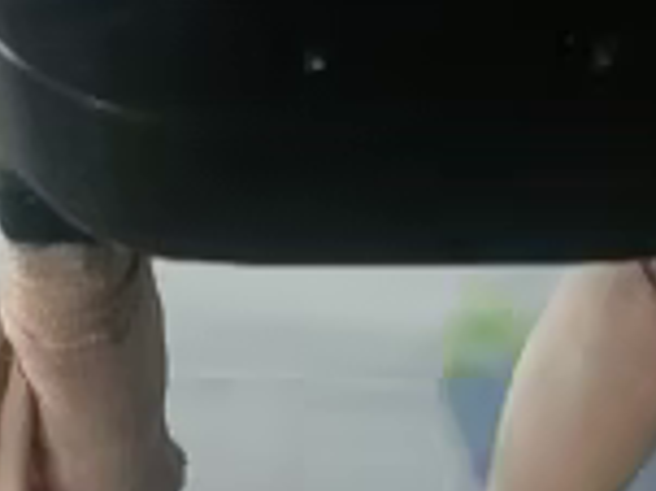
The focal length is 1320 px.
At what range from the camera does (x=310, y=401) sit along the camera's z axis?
1.366 metres

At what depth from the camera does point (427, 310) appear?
5.241 feet

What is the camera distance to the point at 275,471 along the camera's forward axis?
4.403 feet

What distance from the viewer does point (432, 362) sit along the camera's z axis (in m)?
1.462

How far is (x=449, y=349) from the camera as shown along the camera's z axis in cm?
145.5

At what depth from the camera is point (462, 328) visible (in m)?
1.441

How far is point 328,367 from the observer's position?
1.428 m

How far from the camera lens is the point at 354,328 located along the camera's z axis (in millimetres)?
1535
